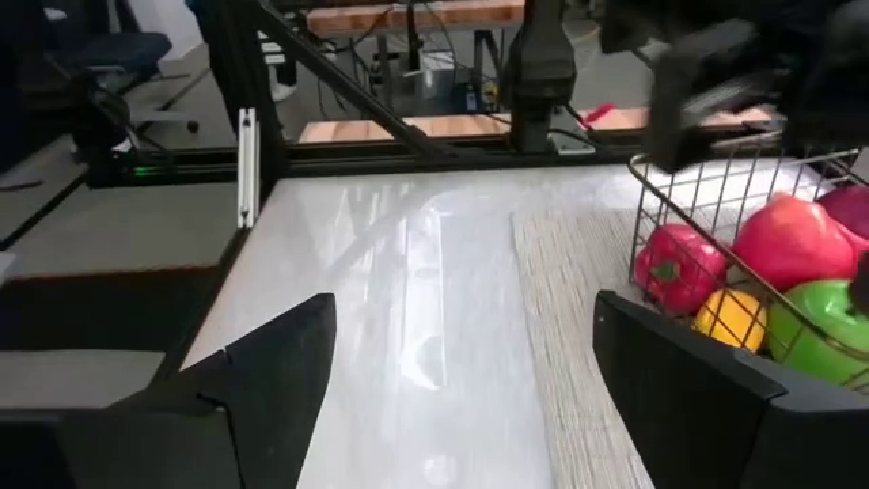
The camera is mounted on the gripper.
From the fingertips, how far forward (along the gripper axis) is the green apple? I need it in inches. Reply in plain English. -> About 7.2 inches along the axis.
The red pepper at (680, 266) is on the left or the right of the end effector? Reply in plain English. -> My answer: right.
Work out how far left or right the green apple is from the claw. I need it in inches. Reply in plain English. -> 10.6 inches to the right, approximately.
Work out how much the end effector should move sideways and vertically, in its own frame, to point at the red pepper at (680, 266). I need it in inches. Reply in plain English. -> Move 8.0 inches to the right and 3.8 inches down.
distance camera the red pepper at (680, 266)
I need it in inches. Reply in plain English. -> I'd say 14.7 inches.
